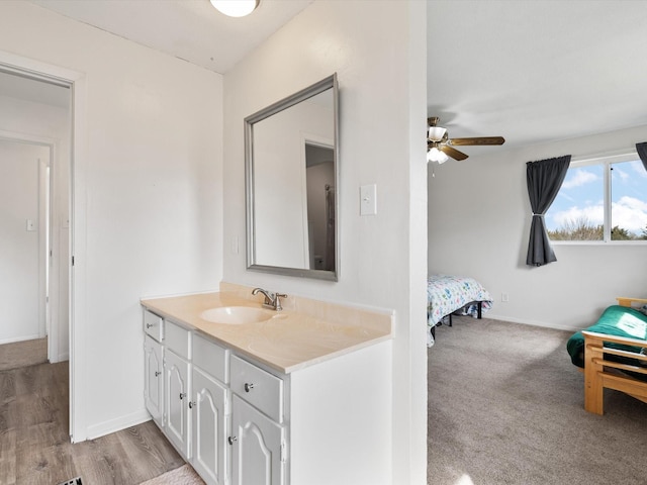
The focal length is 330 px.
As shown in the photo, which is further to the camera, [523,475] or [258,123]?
[258,123]

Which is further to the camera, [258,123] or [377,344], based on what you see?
[258,123]

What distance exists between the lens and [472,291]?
4211 millimetres

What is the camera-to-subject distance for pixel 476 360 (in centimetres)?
316

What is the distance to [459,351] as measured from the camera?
3416mm

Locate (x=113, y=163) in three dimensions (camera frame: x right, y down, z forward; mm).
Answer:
(-1266, -479, 1994)

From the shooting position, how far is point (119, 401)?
202cm

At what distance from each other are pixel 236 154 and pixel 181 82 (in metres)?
0.60

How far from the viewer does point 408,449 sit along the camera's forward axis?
129cm

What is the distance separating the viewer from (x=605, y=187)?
13.0ft

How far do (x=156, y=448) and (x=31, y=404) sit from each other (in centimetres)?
119

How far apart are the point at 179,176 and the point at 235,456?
5.69 feet

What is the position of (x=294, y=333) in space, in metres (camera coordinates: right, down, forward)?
(-0.12, 0.38, 1.37)

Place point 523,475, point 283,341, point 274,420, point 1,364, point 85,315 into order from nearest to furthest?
point 274,420 → point 283,341 → point 523,475 → point 85,315 → point 1,364

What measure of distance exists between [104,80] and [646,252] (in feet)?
17.3

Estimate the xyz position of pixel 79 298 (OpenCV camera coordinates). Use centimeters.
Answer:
(-140, 32, 190)

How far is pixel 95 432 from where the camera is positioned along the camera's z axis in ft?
6.31

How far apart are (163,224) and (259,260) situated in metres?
0.70

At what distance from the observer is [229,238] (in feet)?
7.77

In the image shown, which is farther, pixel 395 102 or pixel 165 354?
pixel 165 354

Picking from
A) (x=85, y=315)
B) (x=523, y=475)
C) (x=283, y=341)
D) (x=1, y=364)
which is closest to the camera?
(x=283, y=341)

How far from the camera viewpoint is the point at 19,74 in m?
1.76

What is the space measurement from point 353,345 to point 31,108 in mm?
3563
